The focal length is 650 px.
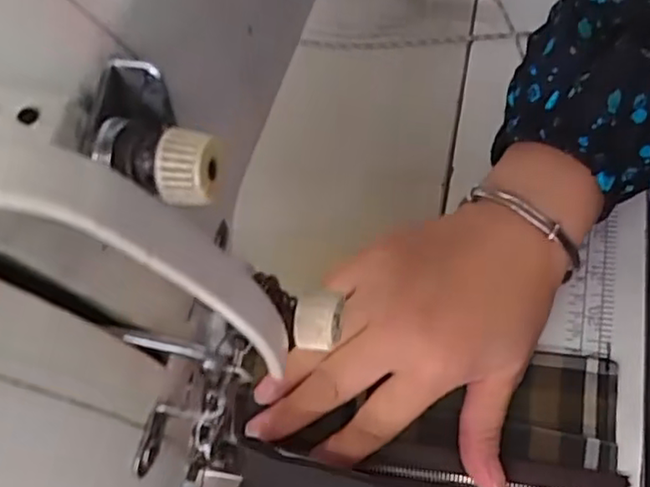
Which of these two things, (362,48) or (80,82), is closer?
(80,82)

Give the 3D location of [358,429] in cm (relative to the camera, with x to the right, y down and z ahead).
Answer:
(1.6, 8.4, 29.1)

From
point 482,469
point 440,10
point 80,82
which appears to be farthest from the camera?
point 440,10

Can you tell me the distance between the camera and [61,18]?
151mm

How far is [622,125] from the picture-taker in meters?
0.291

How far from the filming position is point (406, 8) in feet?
1.297

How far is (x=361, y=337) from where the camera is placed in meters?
0.291

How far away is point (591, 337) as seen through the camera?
1.032 ft

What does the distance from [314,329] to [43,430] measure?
85 millimetres

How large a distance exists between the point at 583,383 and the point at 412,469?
0.305ft

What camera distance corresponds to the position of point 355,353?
0.959 feet

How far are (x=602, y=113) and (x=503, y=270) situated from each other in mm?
89

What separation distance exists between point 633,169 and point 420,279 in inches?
4.61

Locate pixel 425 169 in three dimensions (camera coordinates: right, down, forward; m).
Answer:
(0.069, -0.049, 0.438)

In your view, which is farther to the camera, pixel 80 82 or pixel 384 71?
pixel 384 71

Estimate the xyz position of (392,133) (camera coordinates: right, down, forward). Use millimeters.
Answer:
(47, -73, 437)

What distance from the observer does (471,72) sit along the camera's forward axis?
0.413 m

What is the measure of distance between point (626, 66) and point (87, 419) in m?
0.263

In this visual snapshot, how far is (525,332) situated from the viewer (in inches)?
11.25

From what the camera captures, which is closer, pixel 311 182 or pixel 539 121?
pixel 539 121

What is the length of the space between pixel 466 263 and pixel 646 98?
0.117m

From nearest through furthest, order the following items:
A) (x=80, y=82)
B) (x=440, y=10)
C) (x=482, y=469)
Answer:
(x=80, y=82)
(x=482, y=469)
(x=440, y=10)

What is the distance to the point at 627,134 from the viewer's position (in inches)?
11.45
